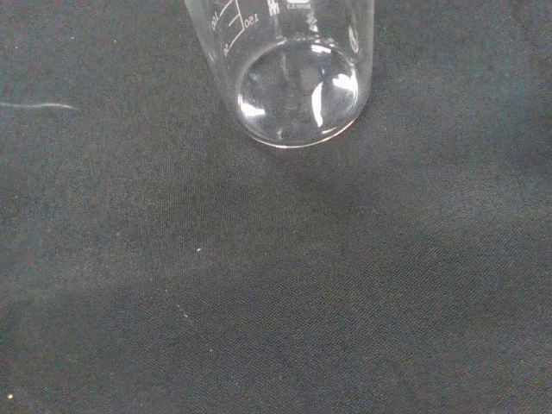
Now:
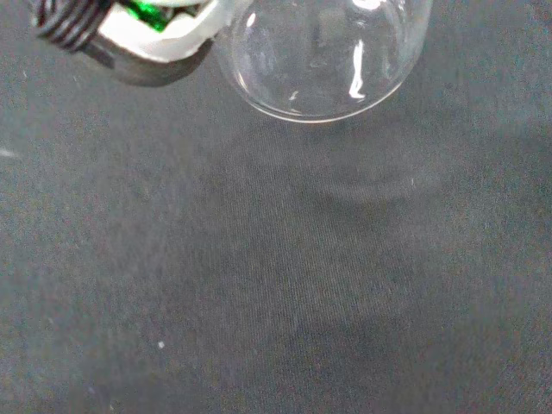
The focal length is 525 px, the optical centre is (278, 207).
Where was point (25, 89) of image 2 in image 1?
[75, 51]
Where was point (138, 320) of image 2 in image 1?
[181, 232]
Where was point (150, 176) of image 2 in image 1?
[182, 125]
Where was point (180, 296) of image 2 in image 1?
[210, 215]
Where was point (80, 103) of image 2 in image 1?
[121, 64]
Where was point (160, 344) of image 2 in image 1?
[198, 249]
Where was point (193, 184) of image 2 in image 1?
[216, 131]
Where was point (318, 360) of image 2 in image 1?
[310, 258]
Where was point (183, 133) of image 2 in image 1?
[206, 89]
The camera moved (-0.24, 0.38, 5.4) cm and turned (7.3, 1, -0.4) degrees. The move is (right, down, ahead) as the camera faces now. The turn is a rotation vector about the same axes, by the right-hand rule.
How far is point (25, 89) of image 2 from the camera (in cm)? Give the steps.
Same point in image 1: (75, 51)
Lens distortion: small
Without the rotation = (75, 51) rotated by (-7.3, -1, 0.4) degrees = (71, 119)
Disparity in x = 71 − 25 = 46 px
Pixels from centre = 71 − 278 = -207 px
Depth = (focal length × move right − pixels from centre × move ahead) ÷ disparity = (525 × (-0.24) − (-207) × 5.4) ÷ 46 = (-126 − (-1117.8)) ÷ 46 = 991.8 ÷ 46 = 21.6 cm
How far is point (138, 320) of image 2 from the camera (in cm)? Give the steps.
Same point in image 1: (181, 232)
Lens distortion: small
Without the rotation = (181, 232) rotated by (-7.3, -1, 0.4) degrees = (170, 299)
Disparity in x = 170 − 138 = 32 px
Pixels from centre = 170 − 278 = -108 px
Depth = (focal length × move right − pixels from centre × move ahead) ÷ disparity = (525 × (-0.24) − (-108) × 5.4) ÷ 32 = (-126 − (-583.2)) ÷ 32 = 457.2 ÷ 32 = 14.3 cm
